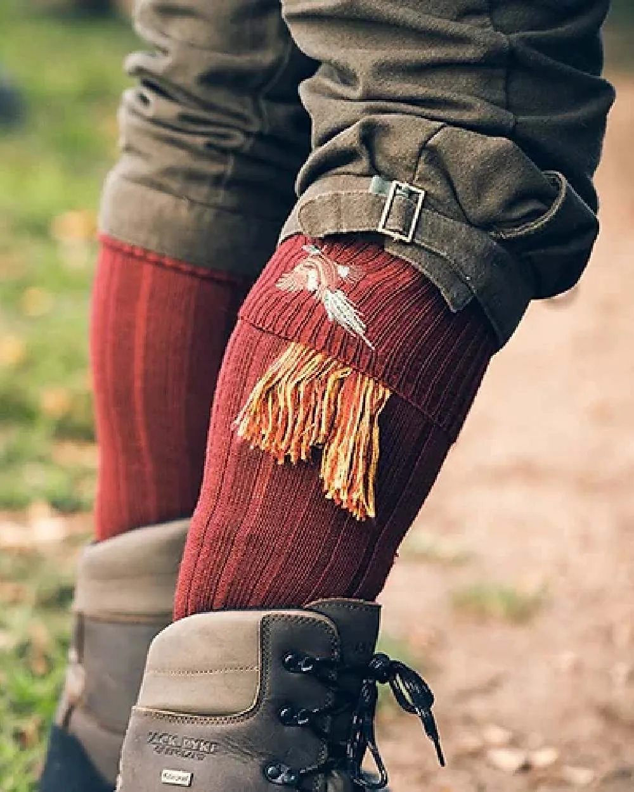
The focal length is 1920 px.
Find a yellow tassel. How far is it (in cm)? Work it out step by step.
Location: (319, 421)
Edge pixels: (272, 364), (375, 515)
Size in the image = √((375 − 272)² + (515 − 364)²) = 183 px
Real size ≈ 10.4 cm
Distance = focal length × real size ÷ size in the image = 1920 × 10.4 ÷ 183 = 109.1 cm
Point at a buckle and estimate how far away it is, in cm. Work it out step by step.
Location: (389, 205)
Edge pixels: (395, 239), (407, 184)
Size in the image = √((407 − 395)² + (239 − 184)²) = 56 px
Real size ≈ 3.2 cm
Distance = focal length × real size ÷ size in the image = 1920 × 3.2 ÷ 56 = 109.7 cm
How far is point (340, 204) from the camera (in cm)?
111.4
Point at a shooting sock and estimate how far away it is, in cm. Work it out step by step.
Location: (327, 426)
Edge pixels: (245, 607), (403, 261)
Size in the image = √((403 − 245)² + (607 − 261)²) = 380 px
Real size ≈ 22.2 cm
Distance = focal length × real size ÷ size in the image = 1920 × 22.2 ÷ 380 = 112.2 cm
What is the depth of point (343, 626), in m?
1.14
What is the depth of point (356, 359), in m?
1.09
